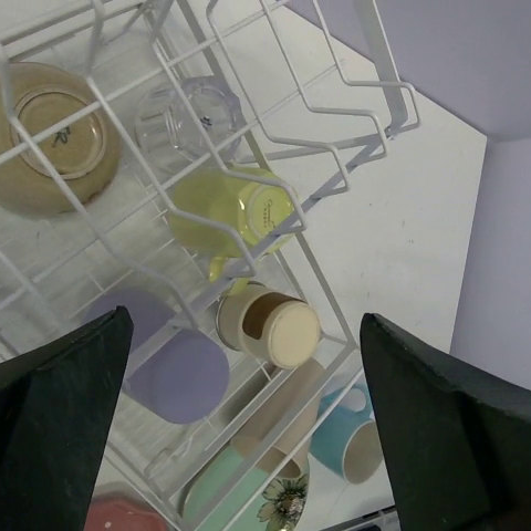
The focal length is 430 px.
[request] Should someone who says the beige cup at pixel (305, 375) appears right of the gripper in the wrist camera view be corrected?
[reply] no
[request] To make space for a caption beside the lavender cup at pixel (180, 384), away from the beige cup at pixel (305, 375), should the image be padded on the right or left edge?
[reply] left
[request] Suppose a sheet of paper hides the photo's right half. Would most of the lavender cup at pixel (180, 384) be hidden?
[reply] no
